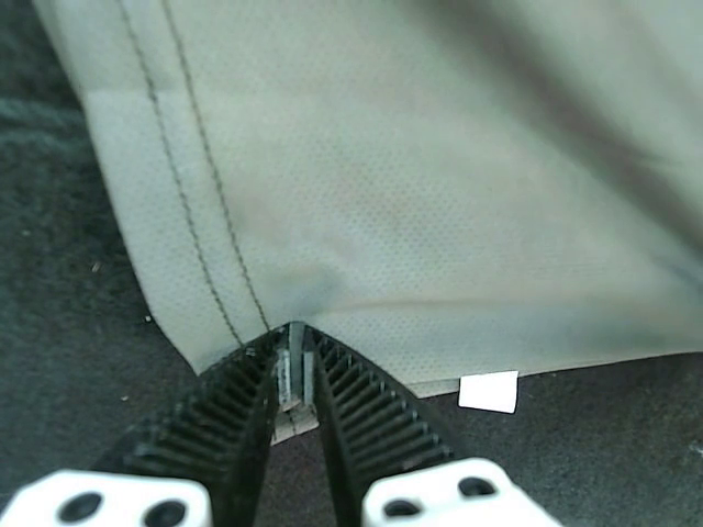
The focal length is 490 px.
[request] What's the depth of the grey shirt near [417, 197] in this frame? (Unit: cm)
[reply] 15.2 cm.
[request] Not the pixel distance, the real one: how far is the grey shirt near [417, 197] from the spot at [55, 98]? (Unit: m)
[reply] 0.098 m.
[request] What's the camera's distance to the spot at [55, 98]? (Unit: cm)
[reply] 11.8 cm.
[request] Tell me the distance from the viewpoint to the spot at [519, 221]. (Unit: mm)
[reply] 165 mm.
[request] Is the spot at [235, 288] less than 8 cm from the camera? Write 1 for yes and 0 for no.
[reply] 0
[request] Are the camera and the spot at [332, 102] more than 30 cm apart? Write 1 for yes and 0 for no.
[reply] 0
